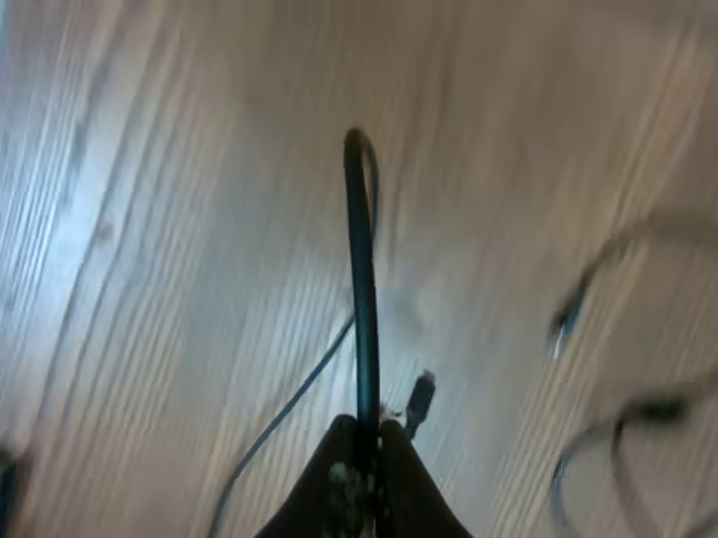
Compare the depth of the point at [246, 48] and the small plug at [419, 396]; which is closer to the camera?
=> Should be the point at [246, 48].
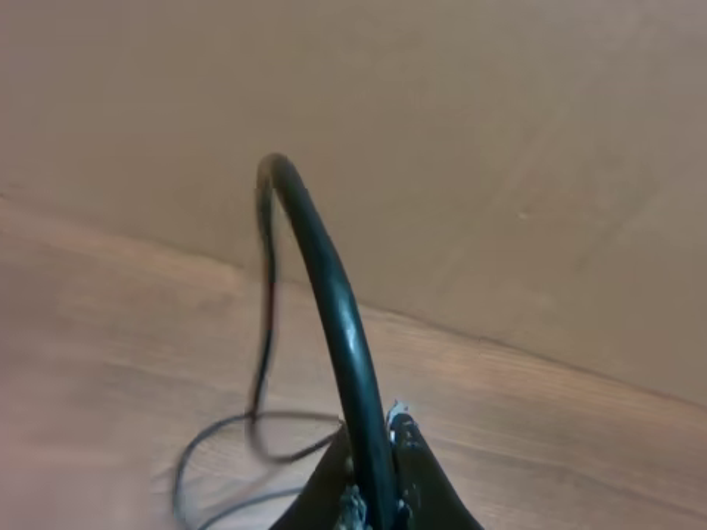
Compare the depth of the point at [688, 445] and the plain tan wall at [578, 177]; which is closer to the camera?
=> Should be the plain tan wall at [578, 177].
